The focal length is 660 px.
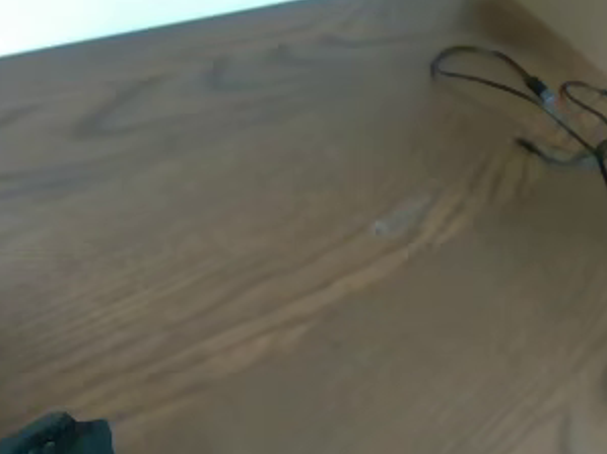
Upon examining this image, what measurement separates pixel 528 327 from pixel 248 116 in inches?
12.71

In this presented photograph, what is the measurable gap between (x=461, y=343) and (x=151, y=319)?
239 millimetres

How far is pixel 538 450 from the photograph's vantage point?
0.480 metres

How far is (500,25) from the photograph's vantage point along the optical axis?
0.901 meters

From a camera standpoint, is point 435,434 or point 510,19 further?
point 510,19

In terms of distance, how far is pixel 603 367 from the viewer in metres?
0.546

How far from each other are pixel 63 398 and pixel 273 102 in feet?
1.125

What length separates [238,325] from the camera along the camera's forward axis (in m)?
0.490

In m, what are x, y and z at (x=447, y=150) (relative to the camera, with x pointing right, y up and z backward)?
(0.154, 0.081, -0.686)

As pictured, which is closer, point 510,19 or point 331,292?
point 331,292

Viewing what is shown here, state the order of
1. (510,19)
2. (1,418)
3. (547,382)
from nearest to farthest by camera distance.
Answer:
(1,418) < (547,382) < (510,19)

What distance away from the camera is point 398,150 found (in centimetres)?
66.4

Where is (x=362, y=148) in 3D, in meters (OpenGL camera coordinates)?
(0.060, 0.077, -0.650)

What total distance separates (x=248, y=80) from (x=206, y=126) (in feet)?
0.290

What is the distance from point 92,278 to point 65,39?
0.258 meters

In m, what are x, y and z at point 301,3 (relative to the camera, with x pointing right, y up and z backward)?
(0.000, 0.267, -0.792)

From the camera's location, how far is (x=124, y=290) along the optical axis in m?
0.487

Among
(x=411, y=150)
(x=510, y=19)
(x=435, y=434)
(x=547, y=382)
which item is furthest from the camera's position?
(x=510, y=19)

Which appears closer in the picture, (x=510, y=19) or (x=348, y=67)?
(x=348, y=67)

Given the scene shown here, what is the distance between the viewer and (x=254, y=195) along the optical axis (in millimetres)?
576

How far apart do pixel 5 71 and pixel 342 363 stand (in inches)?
14.68

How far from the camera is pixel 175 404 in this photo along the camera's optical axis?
442 mm

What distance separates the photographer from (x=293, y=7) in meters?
0.780
